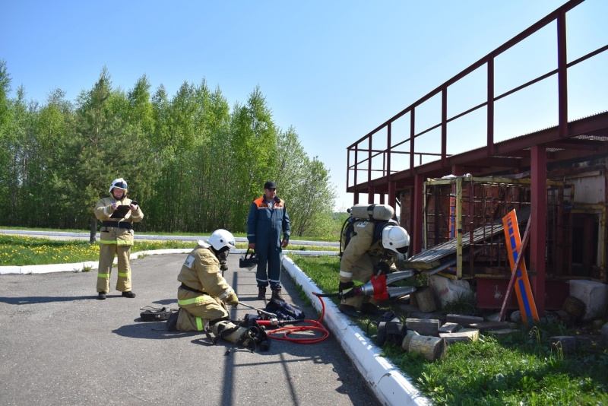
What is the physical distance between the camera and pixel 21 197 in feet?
133

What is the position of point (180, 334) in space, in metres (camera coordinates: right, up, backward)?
(-1.49, -1.59, -5.44)

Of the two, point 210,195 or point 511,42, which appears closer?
point 511,42

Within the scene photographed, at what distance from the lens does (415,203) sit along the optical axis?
10.4m

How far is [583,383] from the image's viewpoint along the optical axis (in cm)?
334

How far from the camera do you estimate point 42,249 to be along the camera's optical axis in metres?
13.2

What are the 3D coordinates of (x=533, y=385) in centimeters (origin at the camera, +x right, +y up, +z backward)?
(168, -134, -330)

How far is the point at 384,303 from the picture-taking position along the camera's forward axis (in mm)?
7082

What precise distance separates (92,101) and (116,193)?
45.0 ft

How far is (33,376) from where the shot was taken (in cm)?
375

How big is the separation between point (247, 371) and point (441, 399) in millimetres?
1881

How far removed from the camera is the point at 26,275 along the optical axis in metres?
9.23

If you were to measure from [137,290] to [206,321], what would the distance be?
333cm

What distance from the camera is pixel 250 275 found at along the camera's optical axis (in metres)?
11.5

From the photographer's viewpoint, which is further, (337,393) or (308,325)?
(308,325)

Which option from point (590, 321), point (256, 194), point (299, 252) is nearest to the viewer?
point (590, 321)

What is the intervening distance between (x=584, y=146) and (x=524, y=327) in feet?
8.79

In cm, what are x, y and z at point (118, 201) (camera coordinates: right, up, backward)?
(-319, 3, -776)

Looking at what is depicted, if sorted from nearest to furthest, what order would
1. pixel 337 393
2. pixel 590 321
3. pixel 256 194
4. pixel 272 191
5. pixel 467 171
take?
1. pixel 337 393
2. pixel 590 321
3. pixel 272 191
4. pixel 467 171
5. pixel 256 194

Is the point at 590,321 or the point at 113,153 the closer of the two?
the point at 590,321

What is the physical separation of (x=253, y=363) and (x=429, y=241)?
6312mm

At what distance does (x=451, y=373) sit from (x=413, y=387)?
19.4 inches

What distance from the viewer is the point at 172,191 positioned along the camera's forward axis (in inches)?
1529
